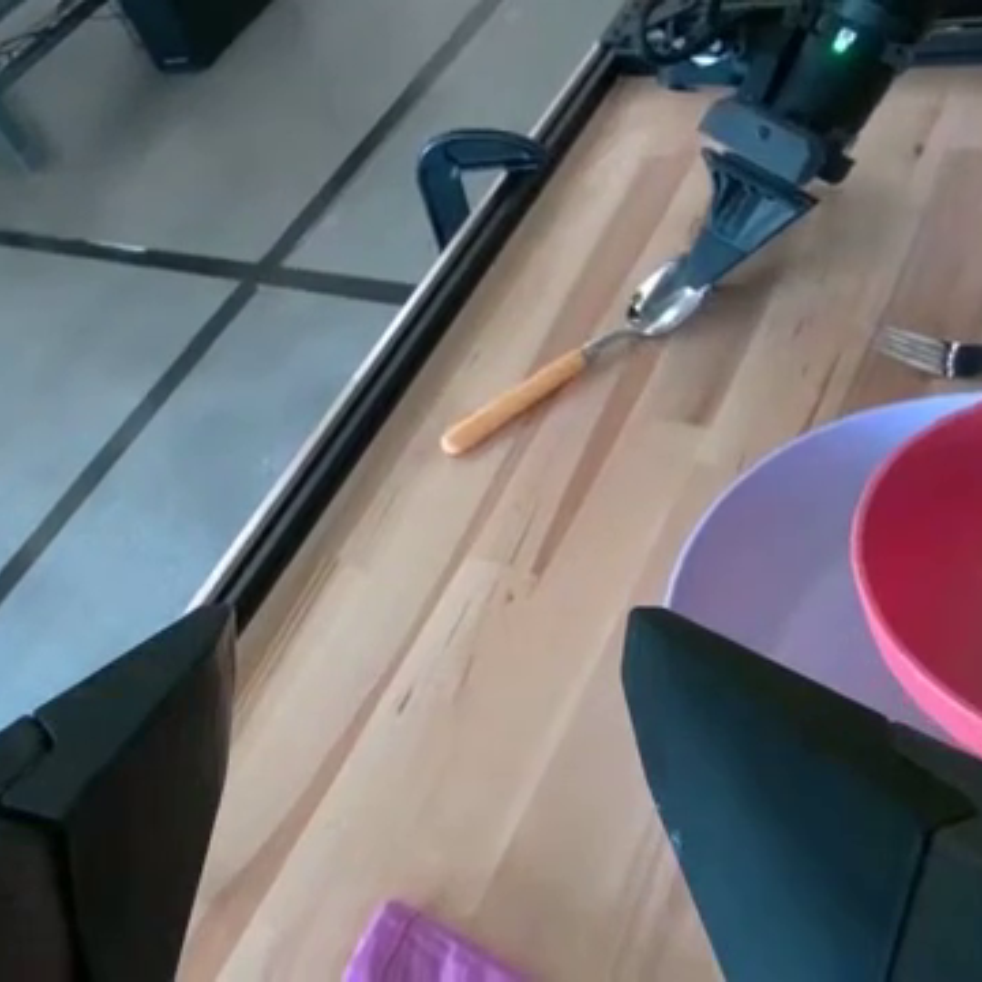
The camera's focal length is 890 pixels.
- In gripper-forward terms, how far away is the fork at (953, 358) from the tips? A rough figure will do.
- 34 cm
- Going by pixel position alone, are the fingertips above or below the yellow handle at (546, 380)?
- Below
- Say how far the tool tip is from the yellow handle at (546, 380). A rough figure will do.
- 43 cm
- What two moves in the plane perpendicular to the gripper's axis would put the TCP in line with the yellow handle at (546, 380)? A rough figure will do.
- Right 9 cm, down 6 cm
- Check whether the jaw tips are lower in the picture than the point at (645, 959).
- No
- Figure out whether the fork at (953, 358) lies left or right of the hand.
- Right
